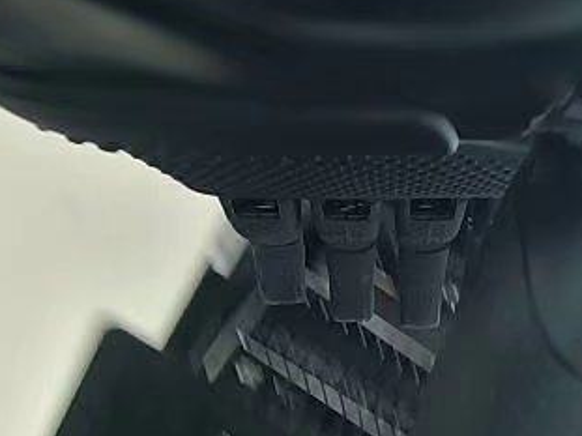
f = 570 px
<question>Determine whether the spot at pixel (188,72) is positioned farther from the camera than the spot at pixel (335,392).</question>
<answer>no</answer>
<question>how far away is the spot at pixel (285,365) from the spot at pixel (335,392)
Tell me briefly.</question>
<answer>Somewhere around 56 mm.</answer>
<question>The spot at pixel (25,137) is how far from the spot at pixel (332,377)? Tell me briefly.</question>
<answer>Somewhere around 327 mm.</answer>
